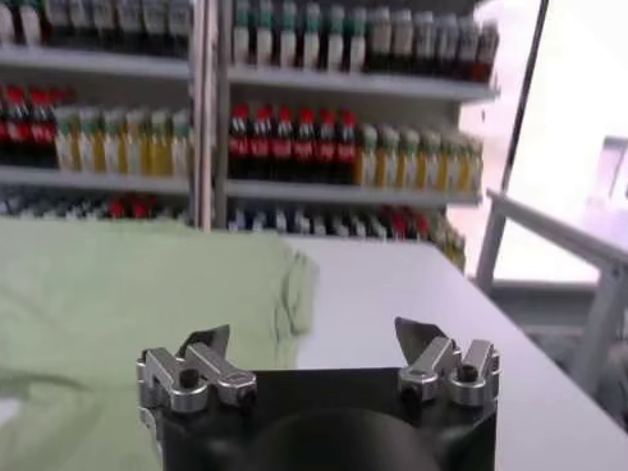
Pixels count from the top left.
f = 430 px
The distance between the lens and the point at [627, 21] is 6.1 feet.
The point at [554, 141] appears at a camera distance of 6.8 feet.
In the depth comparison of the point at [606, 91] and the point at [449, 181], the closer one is the point at [449, 181].
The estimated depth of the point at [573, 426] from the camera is 1.0 feet.
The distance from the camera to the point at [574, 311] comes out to 6.3 feet.
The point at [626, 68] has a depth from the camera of 6.4 feet.
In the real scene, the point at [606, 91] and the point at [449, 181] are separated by 5.0 feet, point to point.
